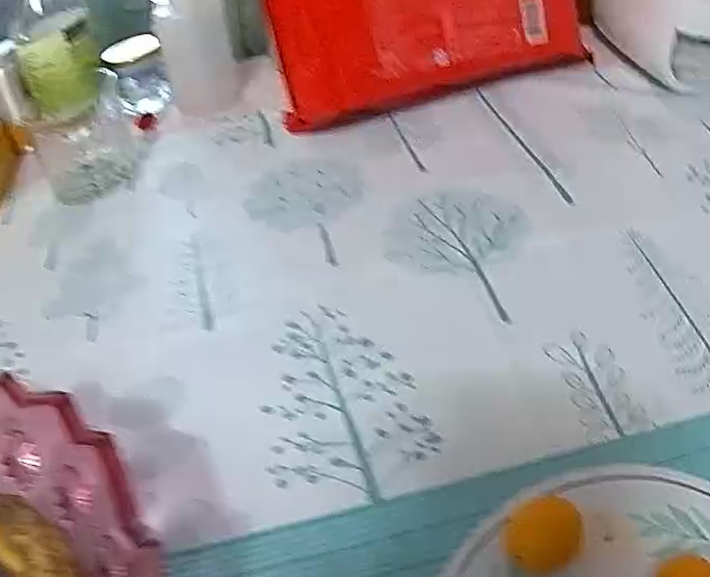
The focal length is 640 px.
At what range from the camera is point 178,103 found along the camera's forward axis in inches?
21.96

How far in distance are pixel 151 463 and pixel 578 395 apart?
0.223 meters

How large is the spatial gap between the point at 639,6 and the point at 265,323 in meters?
0.451

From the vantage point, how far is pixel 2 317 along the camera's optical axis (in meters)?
0.406

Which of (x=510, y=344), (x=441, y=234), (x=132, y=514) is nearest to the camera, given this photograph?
(x=132, y=514)

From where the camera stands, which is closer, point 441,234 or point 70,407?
point 70,407

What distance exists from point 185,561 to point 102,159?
0.335m

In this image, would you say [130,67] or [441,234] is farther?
[130,67]

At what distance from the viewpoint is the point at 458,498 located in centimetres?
27.7

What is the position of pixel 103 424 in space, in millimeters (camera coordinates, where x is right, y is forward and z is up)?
(-140, 329, -68)

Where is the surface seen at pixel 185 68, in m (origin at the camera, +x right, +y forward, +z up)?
(-0.150, 0.532, 0.201)

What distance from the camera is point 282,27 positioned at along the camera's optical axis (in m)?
0.460

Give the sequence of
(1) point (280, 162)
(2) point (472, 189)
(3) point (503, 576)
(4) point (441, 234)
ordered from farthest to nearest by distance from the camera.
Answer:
(1) point (280, 162)
(2) point (472, 189)
(4) point (441, 234)
(3) point (503, 576)

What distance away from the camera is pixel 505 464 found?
0.287 m

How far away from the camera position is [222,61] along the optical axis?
54.3 cm

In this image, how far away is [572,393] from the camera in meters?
0.313

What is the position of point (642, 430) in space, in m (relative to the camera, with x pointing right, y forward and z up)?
(0.144, 0.293, -0.067)

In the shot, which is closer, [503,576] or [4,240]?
[503,576]

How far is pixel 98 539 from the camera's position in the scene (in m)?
0.233

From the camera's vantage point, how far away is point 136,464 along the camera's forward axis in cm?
30.9

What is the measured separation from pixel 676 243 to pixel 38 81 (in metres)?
0.533

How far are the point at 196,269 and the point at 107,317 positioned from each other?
0.212 feet
